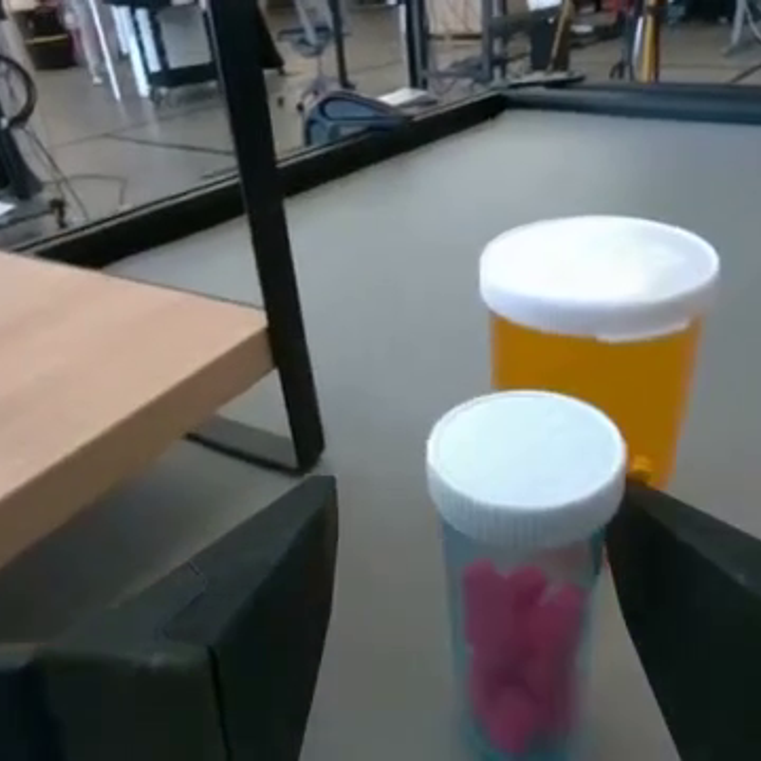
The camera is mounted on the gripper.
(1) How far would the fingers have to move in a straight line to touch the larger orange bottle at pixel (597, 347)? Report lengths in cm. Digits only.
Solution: 3.7
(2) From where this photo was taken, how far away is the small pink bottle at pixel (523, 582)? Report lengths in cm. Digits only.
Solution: 9.0
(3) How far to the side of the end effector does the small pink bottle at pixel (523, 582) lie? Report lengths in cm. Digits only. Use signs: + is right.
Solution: +0.5
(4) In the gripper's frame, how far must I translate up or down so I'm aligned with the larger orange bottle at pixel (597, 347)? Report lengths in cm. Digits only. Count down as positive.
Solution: -2.0
